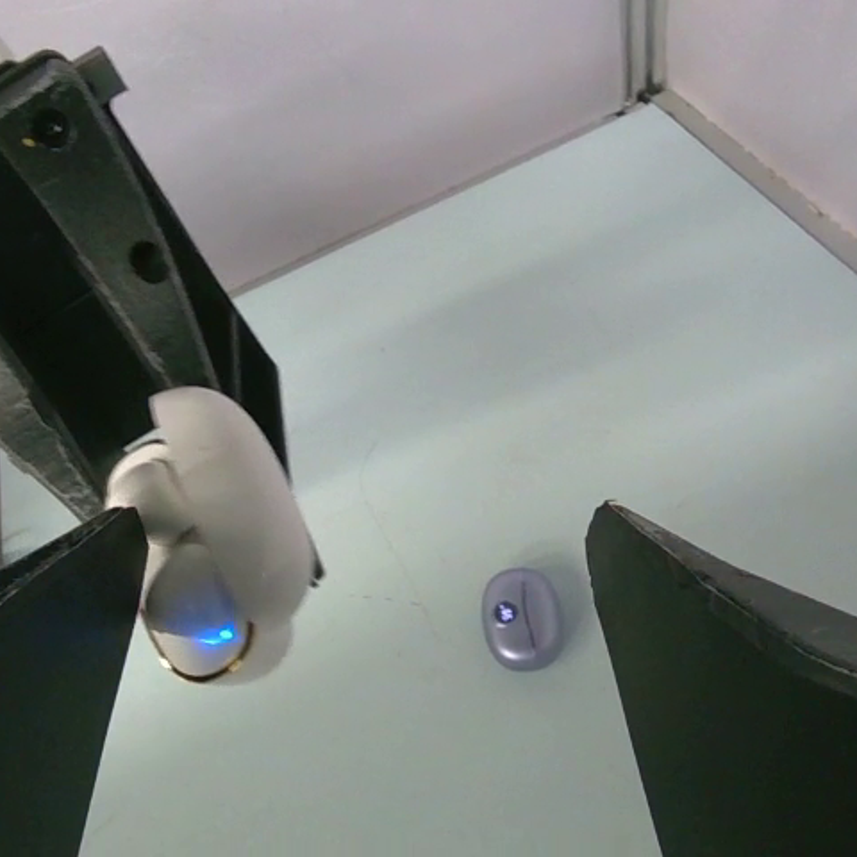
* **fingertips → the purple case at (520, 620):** 343 mm
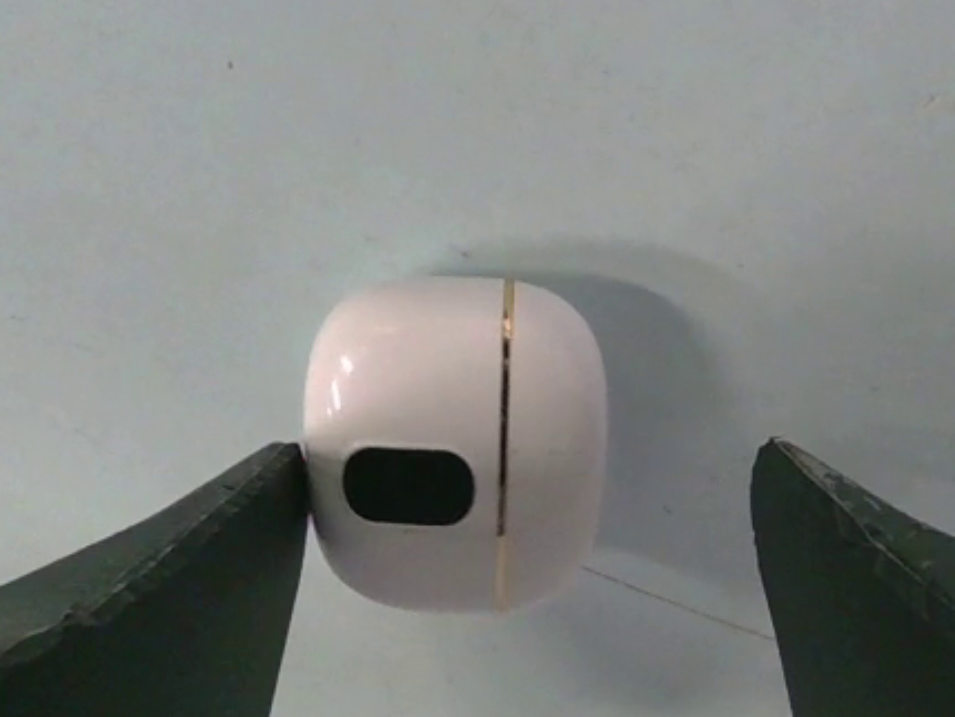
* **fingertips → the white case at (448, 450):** 20 mm
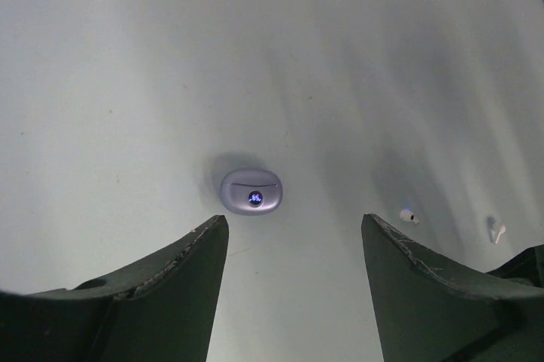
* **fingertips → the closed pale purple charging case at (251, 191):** 176 mm
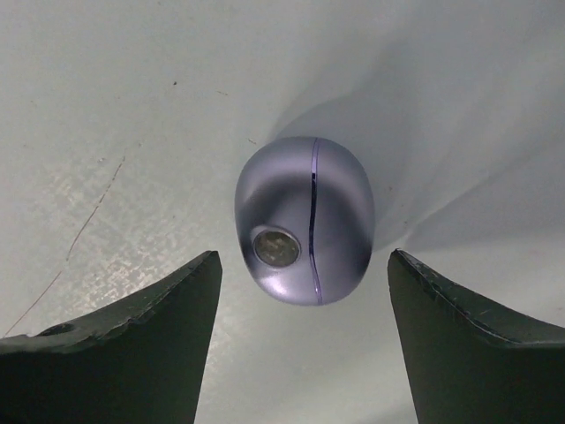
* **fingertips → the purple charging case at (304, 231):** 31 mm
